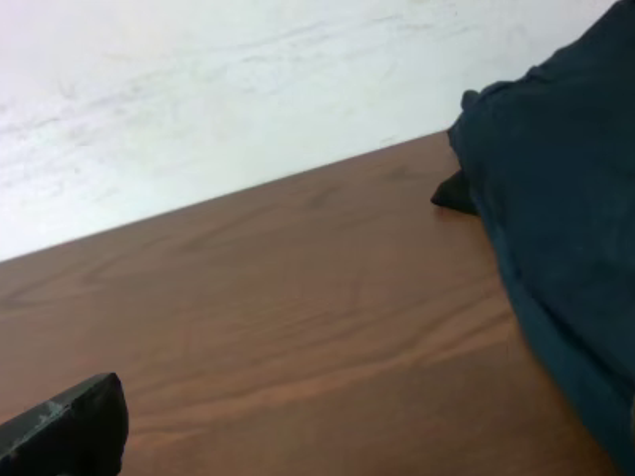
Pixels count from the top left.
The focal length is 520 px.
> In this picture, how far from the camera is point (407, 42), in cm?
around 56.0 cm
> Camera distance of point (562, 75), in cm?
around 46.7 cm
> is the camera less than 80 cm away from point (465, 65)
yes
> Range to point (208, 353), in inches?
around 15.7 in
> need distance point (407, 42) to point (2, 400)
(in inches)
around 19.8 in
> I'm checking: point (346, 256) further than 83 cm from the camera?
no
